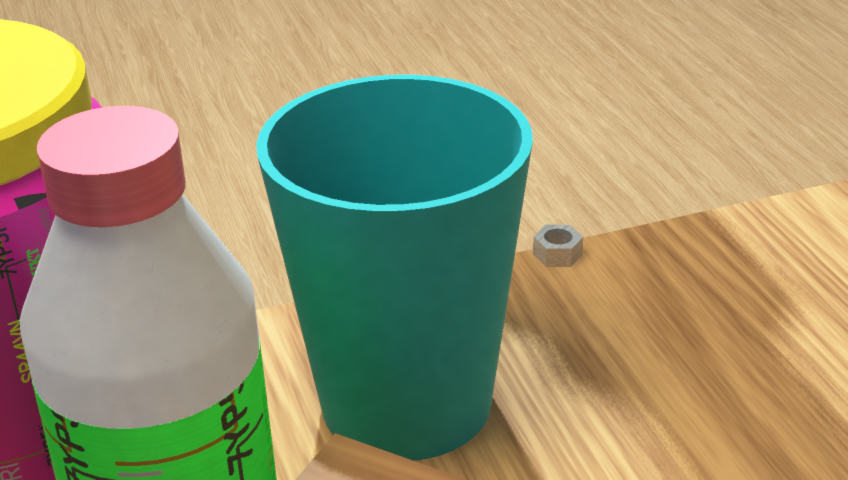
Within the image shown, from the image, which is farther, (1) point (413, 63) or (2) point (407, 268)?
(1) point (413, 63)

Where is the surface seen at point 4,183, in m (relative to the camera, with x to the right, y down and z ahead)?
(-0.104, -0.014, 0.332)

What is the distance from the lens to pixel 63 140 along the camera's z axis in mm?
288

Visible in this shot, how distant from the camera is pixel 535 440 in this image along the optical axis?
419mm

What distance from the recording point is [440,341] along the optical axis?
382 mm

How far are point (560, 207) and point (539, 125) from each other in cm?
22.6

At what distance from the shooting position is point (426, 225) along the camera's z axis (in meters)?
0.35

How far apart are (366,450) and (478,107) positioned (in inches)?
4.48

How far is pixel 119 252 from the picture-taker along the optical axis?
0.942 ft

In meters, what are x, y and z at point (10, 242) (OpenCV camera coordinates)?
(-0.103, 0.001, 0.335)

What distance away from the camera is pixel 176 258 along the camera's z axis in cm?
29.3

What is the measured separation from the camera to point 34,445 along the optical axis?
0.37m

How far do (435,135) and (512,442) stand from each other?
0.10m

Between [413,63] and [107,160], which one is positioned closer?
[107,160]

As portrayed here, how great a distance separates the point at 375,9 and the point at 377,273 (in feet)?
6.59

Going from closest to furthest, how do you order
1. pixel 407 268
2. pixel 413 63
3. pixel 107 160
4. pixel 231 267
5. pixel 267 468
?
pixel 107 160 < pixel 231 267 < pixel 267 468 < pixel 407 268 < pixel 413 63

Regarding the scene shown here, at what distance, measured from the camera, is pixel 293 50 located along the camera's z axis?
2201 mm

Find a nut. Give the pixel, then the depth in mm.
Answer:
(557, 245), 494 mm
